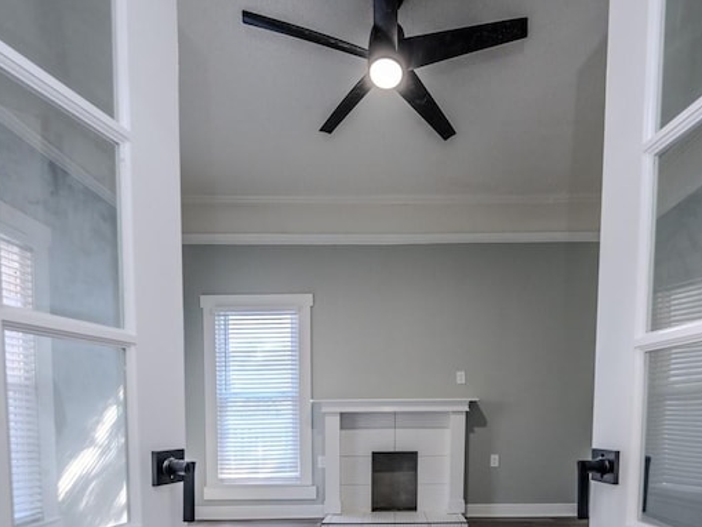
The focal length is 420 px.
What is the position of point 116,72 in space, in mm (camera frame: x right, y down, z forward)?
(-448, -366, 867)

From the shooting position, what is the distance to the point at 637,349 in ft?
2.57

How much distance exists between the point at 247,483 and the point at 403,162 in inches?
121

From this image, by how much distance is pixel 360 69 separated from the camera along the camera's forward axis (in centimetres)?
238

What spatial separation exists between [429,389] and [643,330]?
10.1ft

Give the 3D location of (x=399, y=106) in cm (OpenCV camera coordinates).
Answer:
(31, -97, 265)

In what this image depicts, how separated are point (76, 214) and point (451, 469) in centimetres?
364

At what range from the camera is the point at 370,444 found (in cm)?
367

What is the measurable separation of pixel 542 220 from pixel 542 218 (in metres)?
0.01

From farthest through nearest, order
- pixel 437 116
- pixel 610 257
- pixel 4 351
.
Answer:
1. pixel 437 116
2. pixel 610 257
3. pixel 4 351

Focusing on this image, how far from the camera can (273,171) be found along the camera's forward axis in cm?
343

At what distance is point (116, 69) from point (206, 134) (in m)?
2.27

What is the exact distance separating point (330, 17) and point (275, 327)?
257 centimetres

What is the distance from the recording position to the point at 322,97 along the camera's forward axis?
260 cm

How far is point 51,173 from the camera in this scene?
77cm

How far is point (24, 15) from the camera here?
72 cm

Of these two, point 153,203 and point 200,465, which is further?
point 200,465

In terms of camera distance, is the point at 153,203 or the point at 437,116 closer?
the point at 153,203

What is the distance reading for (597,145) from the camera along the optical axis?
297 cm

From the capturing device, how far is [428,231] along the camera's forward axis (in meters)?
3.77

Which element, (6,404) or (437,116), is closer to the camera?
(6,404)

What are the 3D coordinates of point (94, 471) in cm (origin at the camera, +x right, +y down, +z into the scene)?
(-47, 38, 79)

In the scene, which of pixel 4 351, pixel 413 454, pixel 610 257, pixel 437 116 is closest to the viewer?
pixel 4 351
